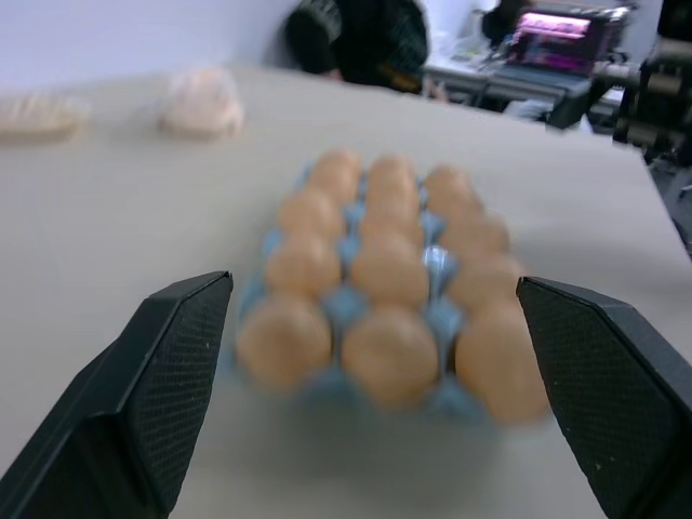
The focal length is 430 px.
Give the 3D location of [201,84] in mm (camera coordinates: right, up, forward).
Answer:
(-150, 186, 444)

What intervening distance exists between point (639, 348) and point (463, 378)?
0.10 metres

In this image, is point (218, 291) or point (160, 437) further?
point (218, 291)

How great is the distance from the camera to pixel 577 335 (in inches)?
3.09

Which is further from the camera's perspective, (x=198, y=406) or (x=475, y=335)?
(x=475, y=335)

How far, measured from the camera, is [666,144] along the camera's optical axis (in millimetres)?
268

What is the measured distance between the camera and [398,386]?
16.2 cm

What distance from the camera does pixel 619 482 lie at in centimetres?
6.6

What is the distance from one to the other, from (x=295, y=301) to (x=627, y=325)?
0.13 m

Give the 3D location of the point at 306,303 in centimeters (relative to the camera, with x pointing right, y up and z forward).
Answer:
(-1.6, -1.8, 18.2)

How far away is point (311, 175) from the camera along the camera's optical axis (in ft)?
0.96

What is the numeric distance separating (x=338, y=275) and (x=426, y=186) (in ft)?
0.43

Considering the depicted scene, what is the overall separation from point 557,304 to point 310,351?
102mm

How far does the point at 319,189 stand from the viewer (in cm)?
26.9

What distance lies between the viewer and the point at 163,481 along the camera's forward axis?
2.57 inches

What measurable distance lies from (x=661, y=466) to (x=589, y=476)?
0.059 feet

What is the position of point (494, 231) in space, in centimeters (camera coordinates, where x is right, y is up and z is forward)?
(8.3, 1.6, 23.6)

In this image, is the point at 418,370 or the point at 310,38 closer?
the point at 418,370

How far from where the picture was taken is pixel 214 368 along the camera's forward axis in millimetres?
91

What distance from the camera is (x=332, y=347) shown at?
0.577ft

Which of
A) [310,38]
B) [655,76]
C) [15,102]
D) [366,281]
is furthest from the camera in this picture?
[310,38]

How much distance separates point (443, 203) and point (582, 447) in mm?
215

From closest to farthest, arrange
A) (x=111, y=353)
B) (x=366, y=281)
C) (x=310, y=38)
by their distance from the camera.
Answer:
(x=111, y=353), (x=366, y=281), (x=310, y=38)
